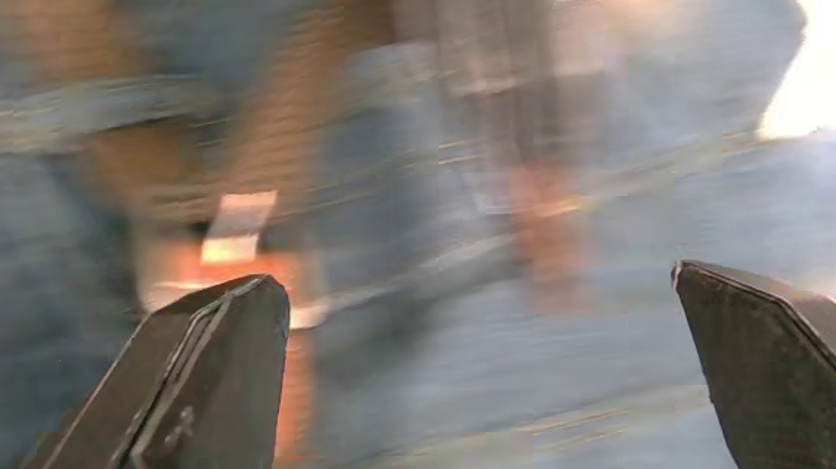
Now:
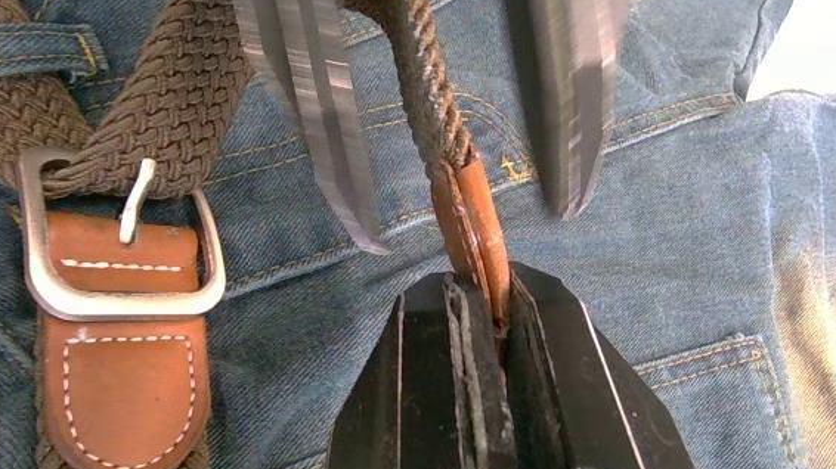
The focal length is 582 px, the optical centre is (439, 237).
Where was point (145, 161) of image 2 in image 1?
moved
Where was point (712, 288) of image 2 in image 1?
hidden
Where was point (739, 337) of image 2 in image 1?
hidden
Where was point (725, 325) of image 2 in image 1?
hidden
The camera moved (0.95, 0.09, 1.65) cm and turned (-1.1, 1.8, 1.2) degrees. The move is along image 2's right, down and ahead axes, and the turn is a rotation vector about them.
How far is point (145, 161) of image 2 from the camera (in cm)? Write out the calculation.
In image 1: it moved, so can't triangulate
Depth by eye: about 13.5 cm
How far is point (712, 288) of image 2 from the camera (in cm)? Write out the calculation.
In image 1: hidden, so can't triangulate
Depth by eye: about 22.9 cm
